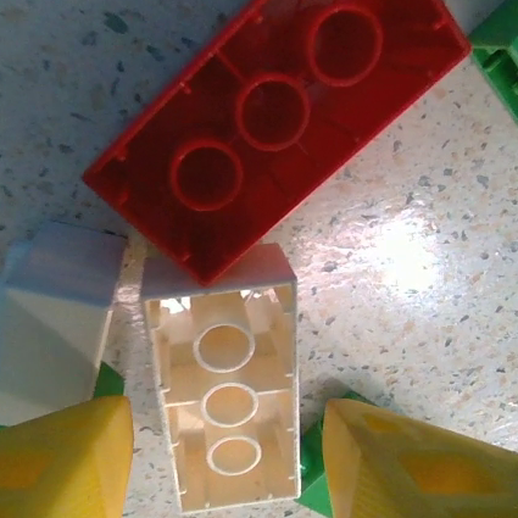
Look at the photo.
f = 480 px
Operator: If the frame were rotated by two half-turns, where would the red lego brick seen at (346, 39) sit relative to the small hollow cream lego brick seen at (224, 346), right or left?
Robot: right
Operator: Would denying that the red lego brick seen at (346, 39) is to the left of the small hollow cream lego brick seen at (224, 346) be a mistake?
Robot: no
